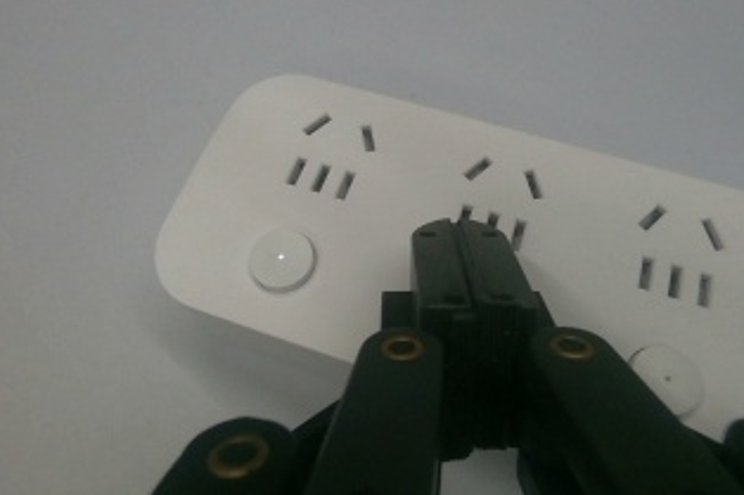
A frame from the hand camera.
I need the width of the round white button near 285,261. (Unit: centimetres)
Looks like 1.4 cm.
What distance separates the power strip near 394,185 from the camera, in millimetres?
Estimated at 123 mm.
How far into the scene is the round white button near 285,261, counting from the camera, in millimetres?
Roughly 113 mm.
